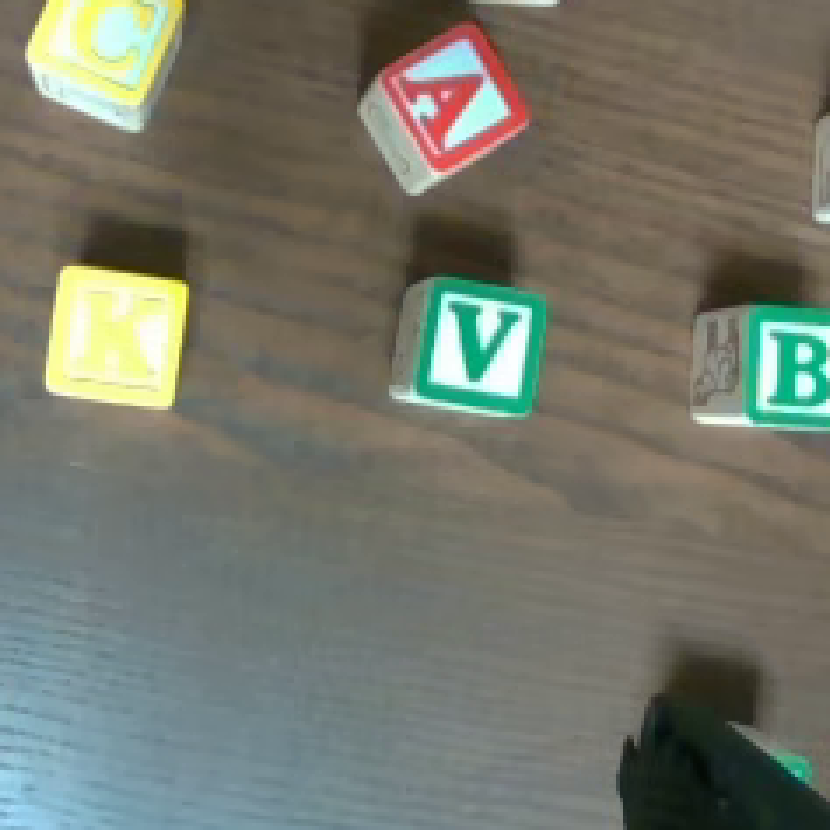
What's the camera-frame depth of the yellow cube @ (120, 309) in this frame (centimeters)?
26.5 cm.
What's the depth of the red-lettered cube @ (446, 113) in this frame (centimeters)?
27.7 cm.
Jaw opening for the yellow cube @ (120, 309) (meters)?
0.029 m.
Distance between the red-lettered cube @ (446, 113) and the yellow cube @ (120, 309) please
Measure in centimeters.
9.2 cm.
